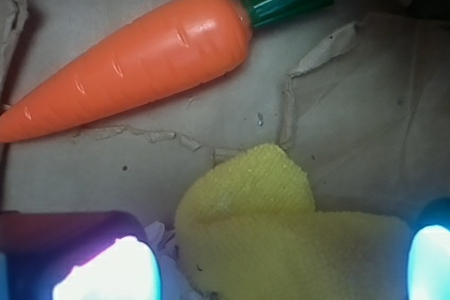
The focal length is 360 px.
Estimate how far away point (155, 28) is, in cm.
11.1
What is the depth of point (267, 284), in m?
0.104
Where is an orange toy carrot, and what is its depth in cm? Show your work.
Position in the image: (188, 42)
Endpoints: (140, 17), (173, 93)
Size in the image = sqrt((173 - 140)**2 + (93 - 17)**2) = 83 px
Real size ~ 2.7 cm
Depth = focal length * real size / size in the image = 360 * 2.7 / 83 = 11.7 cm
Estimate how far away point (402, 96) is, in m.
0.142
